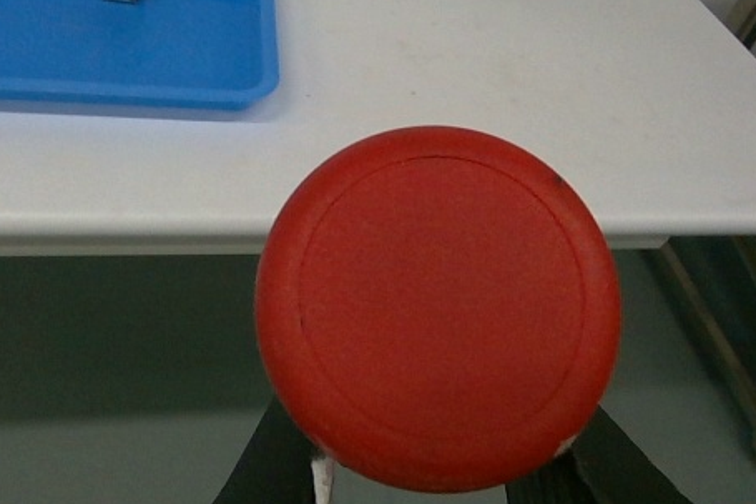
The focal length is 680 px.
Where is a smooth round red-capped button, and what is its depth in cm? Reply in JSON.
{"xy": [437, 301], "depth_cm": 6.7}
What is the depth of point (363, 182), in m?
0.071
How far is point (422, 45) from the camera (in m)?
0.704
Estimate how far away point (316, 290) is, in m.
0.067
